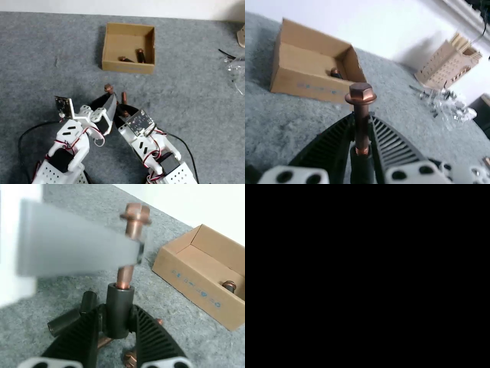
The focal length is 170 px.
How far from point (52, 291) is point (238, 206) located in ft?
1.30

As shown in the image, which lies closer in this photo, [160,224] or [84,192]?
[160,224]

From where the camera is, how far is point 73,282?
0.811ft

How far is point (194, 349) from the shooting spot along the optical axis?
0.21 meters

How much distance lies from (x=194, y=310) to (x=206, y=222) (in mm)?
260

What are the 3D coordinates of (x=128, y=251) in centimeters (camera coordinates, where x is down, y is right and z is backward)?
(-1.3, 0.1, -9.0)

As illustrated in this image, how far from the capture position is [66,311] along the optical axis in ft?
0.70

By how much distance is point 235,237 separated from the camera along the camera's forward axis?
0.39 m

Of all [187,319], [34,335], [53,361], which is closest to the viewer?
[53,361]

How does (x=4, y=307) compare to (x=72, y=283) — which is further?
(x=72, y=283)

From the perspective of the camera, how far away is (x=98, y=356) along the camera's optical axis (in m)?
0.18

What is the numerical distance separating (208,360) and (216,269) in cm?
18.7

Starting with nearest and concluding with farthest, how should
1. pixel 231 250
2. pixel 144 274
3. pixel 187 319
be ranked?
1. pixel 187 319
2. pixel 144 274
3. pixel 231 250

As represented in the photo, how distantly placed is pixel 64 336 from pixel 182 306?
20.3 centimetres

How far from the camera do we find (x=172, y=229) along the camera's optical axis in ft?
1.37

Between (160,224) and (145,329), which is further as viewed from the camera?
(160,224)

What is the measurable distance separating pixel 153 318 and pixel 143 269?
7.53 inches

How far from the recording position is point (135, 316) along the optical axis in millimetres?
114

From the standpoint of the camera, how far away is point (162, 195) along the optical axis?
0.46m

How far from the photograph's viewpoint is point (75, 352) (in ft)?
0.26

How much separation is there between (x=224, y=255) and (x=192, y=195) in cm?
17.0

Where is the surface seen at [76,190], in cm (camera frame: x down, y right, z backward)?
(-22.7, -13.3, -46.1)

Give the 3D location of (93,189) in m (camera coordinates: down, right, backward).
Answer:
(-0.243, -0.093, -0.487)
